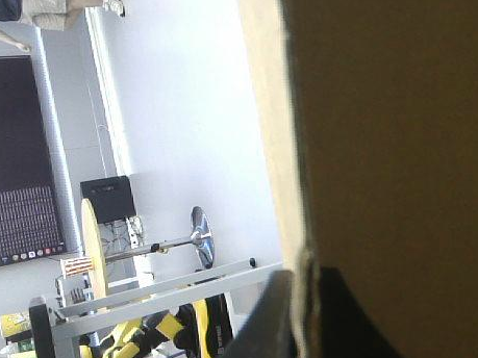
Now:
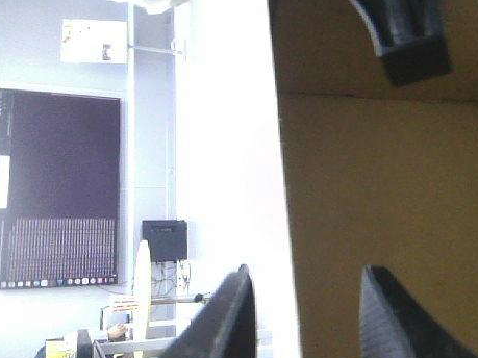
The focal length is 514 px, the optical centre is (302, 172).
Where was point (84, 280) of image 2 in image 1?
[31, 253]
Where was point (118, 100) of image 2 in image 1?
[27, 58]
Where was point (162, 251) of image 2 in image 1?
[108, 210]
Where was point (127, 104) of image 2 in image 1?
[38, 61]
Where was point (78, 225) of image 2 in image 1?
[11, 198]
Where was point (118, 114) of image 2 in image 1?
[30, 74]
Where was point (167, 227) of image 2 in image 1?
[108, 185]
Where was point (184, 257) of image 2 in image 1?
[133, 213]
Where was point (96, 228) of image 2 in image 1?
[32, 198]
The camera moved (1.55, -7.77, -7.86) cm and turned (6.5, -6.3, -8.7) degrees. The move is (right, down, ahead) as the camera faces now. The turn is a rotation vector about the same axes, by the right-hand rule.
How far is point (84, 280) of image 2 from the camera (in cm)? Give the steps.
In image 1: (31, 253)
Lens distortion: small
Corrected for the turn = (31, 253) rotated by (-6.5, 6.3, 8.7) degrees = (82, 271)
Parallax in y = 271 - 280 = -9 px, too small to triangulate
Depth by eye: about 435.1 cm
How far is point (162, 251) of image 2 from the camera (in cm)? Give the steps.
In image 1: (108, 210)
Lens distortion: small
Corrected for the turn = (108, 210) rotated by (-6.5, 6.3, 8.7) degrees = (161, 242)
Parallax in y = 242 - 251 = -9 px, too small to triangulate
Depth by eye: about 425.1 cm
